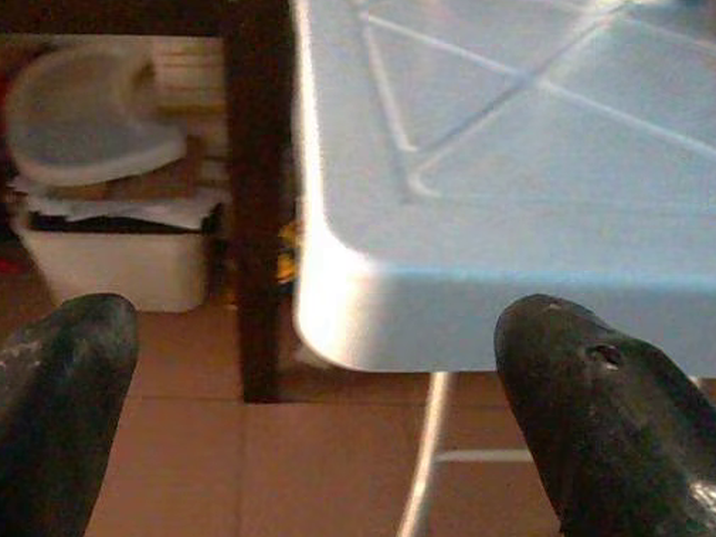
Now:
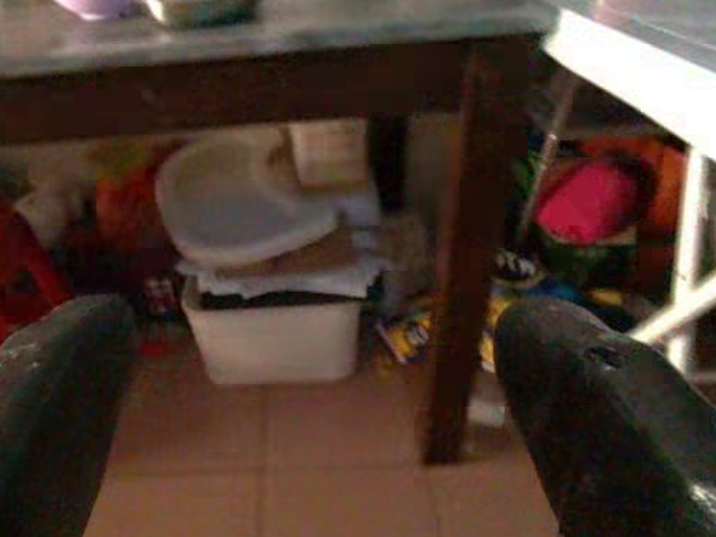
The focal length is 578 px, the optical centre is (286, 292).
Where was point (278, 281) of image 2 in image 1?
[112, 205]
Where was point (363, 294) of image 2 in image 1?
[197, 226]
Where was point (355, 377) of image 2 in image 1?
[196, 310]
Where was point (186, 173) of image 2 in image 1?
[43, 83]
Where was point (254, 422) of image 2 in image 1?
hidden
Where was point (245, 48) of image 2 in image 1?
out of view
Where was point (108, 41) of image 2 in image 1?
out of view
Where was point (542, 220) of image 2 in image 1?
hidden
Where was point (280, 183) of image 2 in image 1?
[139, 104]
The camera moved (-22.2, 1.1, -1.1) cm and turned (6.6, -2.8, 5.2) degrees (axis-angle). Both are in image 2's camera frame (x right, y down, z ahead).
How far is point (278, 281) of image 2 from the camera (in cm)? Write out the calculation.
In image 1: (112, 205)
Lens distortion: small
With the camera's turn undone = (112, 205) rotated by (-6.6, 2.8, -5.2) degrees = (140, 287)
Disparity in x = 140 − 278 = -138 px
Pixels from centre = 140 − 286 = -146 px
Depth = (focal length × move right − pixels from centre × move ahead) / disparity = (578 × (-22.2) − (-146) × (-1.1)) / (-138) = (-12831.6 − 160.6) / (-138) = -12992.2 / (-138) = 94.1 cm
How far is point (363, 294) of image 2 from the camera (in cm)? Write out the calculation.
In image 1: (197, 226)
Lens distortion: small
With the camera's turn undone = (197, 226) rotated by (-6.6, 2.8, -5.2) degrees = (224, 300)
Disparity in x = 224 − 363 = -139 px
Pixels from centre = 224 − 286 = -62 px
Depth = (focal length × move right − pixels from centre × move ahead) / disparity = (578 × (-22.2) − (-62) × (-1.1)) / (-139) = (-12831.6 − 68.2) / (-139) = -12899.8 / (-139) = 92.8 cm
